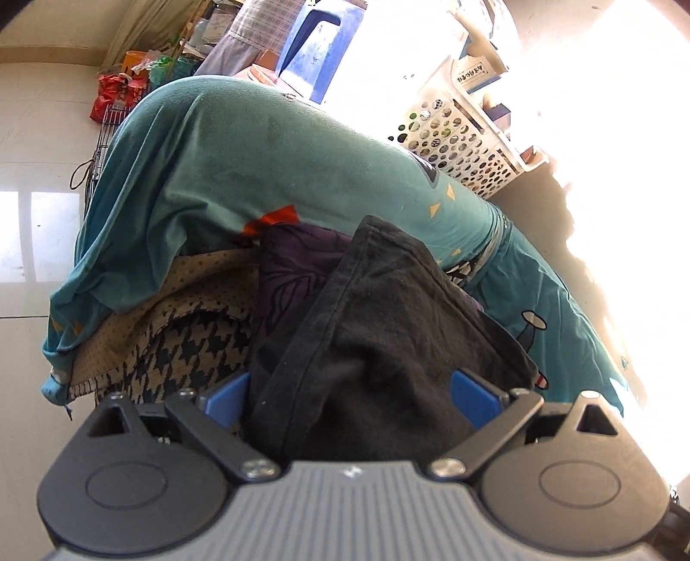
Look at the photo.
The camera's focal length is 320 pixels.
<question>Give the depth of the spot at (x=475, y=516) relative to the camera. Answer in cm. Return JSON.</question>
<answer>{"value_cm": 4.6}</answer>
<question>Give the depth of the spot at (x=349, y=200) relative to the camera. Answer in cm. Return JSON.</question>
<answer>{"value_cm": 27.6}</answer>
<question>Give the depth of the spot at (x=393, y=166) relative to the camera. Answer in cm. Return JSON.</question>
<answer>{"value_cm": 29.0}</answer>
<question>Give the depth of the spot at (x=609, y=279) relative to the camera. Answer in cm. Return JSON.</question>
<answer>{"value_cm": 49.6}</answer>
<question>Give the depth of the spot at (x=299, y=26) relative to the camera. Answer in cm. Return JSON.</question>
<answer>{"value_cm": 48.7}</answer>
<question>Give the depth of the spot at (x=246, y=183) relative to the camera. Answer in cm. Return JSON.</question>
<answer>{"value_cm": 20.4}</answer>
